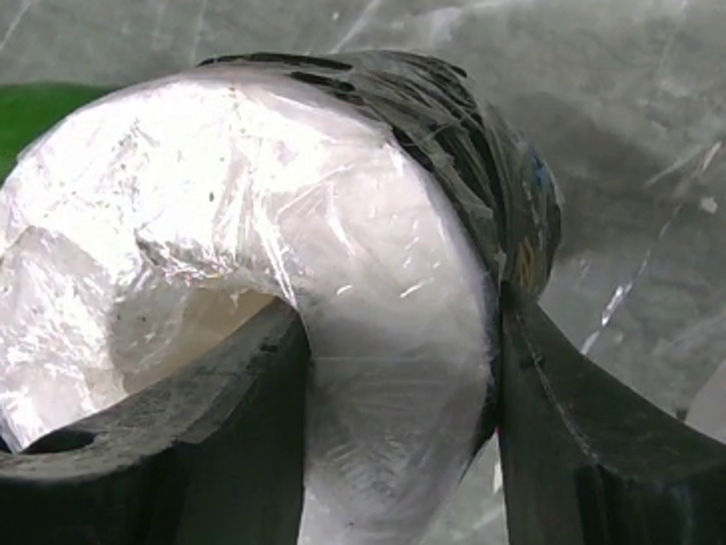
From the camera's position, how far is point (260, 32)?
33.8cm

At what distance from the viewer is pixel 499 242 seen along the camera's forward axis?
0.145m

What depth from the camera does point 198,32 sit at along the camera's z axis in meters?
0.354

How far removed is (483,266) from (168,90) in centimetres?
6.1

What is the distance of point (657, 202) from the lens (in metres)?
0.273

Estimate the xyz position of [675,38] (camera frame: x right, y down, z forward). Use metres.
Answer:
(0.107, -0.080, 0.256)

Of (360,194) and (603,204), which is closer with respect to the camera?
(360,194)

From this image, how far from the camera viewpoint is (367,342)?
0.427ft

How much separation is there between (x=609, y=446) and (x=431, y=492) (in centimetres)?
6.8

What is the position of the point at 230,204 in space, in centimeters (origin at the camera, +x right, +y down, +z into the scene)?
(-2.2, -1.1, 13.2)

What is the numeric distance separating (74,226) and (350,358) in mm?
55

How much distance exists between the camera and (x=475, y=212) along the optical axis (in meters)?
0.136

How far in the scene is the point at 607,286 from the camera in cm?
29.0

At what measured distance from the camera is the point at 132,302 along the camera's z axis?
144 millimetres

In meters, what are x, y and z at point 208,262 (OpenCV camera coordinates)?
(-0.026, -0.002, 0.135)

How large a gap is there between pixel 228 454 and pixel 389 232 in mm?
52

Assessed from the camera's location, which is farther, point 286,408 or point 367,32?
point 367,32

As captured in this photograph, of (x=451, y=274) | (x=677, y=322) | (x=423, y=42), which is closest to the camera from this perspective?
(x=451, y=274)

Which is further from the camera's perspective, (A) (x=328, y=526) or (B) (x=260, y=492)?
(A) (x=328, y=526)

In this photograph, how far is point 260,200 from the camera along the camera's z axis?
0.427 feet

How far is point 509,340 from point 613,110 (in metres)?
0.186

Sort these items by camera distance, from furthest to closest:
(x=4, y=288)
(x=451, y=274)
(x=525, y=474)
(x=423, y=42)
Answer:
(x=423, y=42) > (x=4, y=288) > (x=451, y=274) > (x=525, y=474)

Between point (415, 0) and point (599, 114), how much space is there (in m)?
0.085
